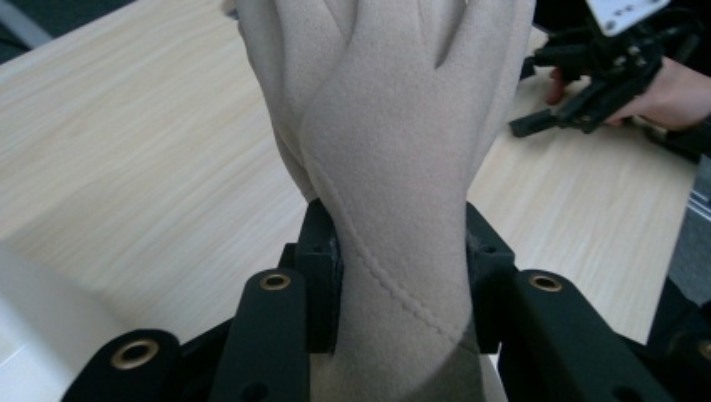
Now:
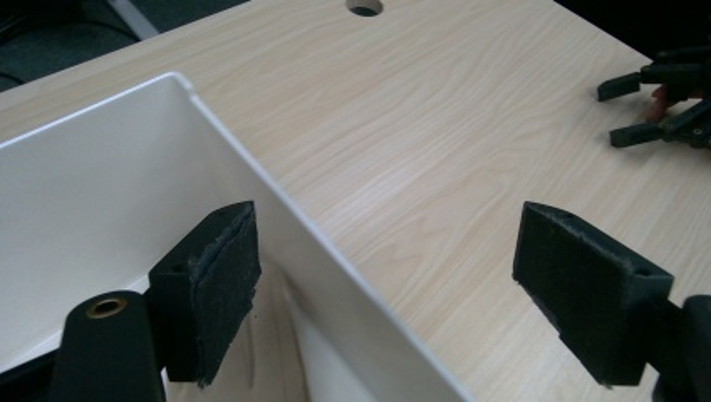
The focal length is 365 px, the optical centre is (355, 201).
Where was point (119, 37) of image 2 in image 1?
[6, 49]
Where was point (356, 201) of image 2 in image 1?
[239, 243]
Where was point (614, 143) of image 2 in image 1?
[515, 133]
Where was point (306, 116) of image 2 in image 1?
[178, 149]
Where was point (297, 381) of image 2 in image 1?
out of view
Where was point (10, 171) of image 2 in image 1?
out of view
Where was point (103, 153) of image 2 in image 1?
out of view
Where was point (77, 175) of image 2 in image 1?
out of view
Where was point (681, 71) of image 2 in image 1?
[569, 53]
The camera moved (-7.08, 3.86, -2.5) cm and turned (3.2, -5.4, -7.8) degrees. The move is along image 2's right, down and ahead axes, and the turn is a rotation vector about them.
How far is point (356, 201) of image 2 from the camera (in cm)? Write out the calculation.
Match in image 1: (239, 243)
Lens distortion: small
Corrected for the turn = (239, 243) rotated by (-3.2, 5.4, 7.8) degrees = (269, 249)
Disparity in x = 269 − 356 = -87 px
Pixels from centre = 269 − 355 = -86 px
Depth = (focal length × move right − pixels from centre × move ahead) ÷ disparity = (365 × (-7.08) − (-86) × (-2.5)) ÷ (-87) = (-2584.2 − 215) ÷ (-87) = -2799.2 ÷ (-87) = 32.2 cm
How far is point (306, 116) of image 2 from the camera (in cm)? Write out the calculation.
Match in image 1: (178, 149)
Lens distortion: small
Corrected for the turn = (178, 149) rotated by (-3.2, 5.4, 7.8) degrees = (227, 151)
Disparity in x = 227 − 306 = -79 px
Pixels from centre = 227 − 355 = -128 px
Depth = (focal length × move right − pixels from centre × move ahead) ÷ disparity = (365 × (-7.08) − (-128) × (-2.5)) ÷ (-79) = (-2584.2 − 320) ÷ (-79) = -2904.2 ÷ (-79) = 36.8 cm
